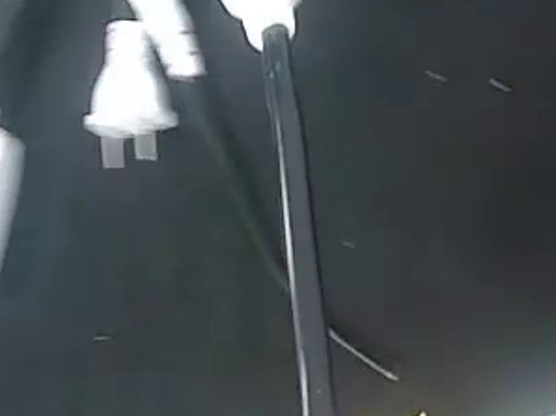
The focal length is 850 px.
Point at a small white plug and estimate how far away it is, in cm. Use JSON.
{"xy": [129, 103], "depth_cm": 29.1}
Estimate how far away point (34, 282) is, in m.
0.298
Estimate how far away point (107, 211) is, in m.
0.299
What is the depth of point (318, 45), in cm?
30.3
